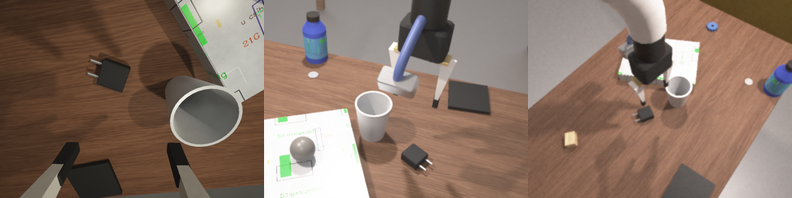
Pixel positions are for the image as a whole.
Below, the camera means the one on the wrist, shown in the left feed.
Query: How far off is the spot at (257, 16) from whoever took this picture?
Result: 14cm.
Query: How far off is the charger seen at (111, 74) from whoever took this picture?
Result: 19cm.
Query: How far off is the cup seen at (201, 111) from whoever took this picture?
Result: 19cm.
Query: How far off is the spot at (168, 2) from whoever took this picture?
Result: 16cm.
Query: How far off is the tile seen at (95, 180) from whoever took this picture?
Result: 28cm.
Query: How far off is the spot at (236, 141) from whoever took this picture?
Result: 25cm.
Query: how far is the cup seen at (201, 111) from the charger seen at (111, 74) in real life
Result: 13cm.
